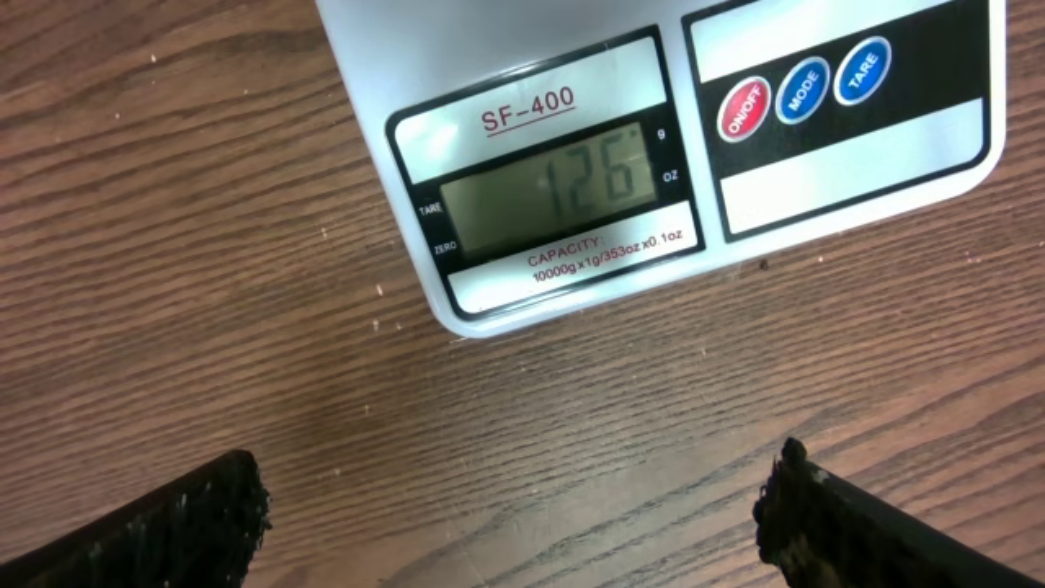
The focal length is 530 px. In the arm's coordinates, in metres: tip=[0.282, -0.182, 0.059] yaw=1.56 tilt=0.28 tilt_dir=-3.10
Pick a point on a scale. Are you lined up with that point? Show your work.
Scale: at (622, 144)
Spot straight below the gripper: (525, 367)
Offset right in the image ≈ 0.023 m
Offset up in the image ≈ 0.063 m
Image right, in the arm's axes = (cos(yaw), sin(yaw)) = (cos(1.56), sin(1.56)) = (0.011, 1.000)
Image up, in the arm's axes = (-sin(yaw), cos(yaw)) = (-1.000, 0.011)
Move = offset right · image right + offset up · image up = 0.023 · (0.011, 1.000) + 0.063 · (-1.000, 0.011) = (-0.063, 0.024) m
New position = tip + move = (0.282, -0.182) + (-0.063, 0.024) = (0.219, -0.158) m
Distance to move = √((-0.063)² + 0.024²) = 0.067 m
Lined up (within 0.02 m)? 0.067 ≥ 0.02, so no
